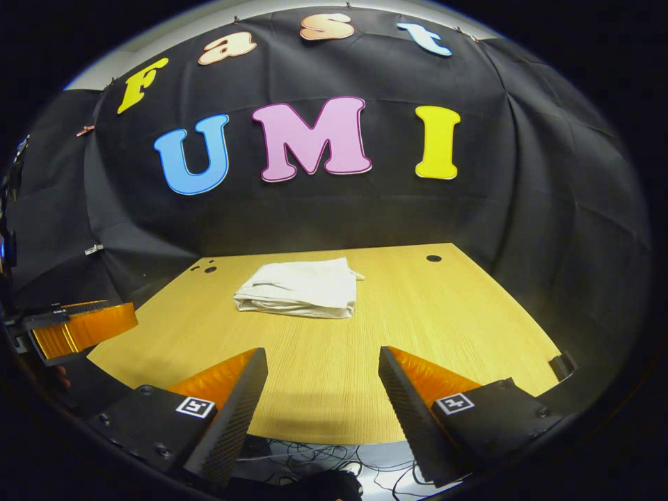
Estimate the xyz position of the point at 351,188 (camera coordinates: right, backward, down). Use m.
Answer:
(0.060, -0.742, -0.242)

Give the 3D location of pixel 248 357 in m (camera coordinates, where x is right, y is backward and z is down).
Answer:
(-0.058, -0.129, 0.083)

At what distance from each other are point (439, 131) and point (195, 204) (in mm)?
949

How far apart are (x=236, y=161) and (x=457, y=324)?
84.6 centimetres

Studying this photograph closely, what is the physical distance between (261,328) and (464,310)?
1.614 feet

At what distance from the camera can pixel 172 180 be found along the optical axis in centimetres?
65.9

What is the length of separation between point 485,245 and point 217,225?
115.3 cm

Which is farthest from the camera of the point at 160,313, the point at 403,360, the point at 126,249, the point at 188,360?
the point at 126,249

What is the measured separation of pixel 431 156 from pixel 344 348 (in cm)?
71.2

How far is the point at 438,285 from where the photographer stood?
0.588 m

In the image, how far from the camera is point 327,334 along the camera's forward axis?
17.68 inches

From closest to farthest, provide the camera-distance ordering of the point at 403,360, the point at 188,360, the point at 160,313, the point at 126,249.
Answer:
the point at 403,360
the point at 188,360
the point at 160,313
the point at 126,249

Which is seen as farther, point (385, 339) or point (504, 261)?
point (504, 261)

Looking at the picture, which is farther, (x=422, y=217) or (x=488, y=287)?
(x=422, y=217)

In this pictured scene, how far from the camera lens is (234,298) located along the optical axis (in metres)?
0.526

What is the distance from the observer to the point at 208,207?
2.483ft

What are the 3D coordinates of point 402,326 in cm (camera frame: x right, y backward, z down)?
(15.3, -45.0, 18.7)

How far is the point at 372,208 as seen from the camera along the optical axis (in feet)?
2.574

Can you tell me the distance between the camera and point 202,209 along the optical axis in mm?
757

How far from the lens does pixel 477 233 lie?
0.822 meters

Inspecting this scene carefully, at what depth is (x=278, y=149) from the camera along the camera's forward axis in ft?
2.134

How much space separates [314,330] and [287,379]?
149 mm

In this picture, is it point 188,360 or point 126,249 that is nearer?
point 188,360
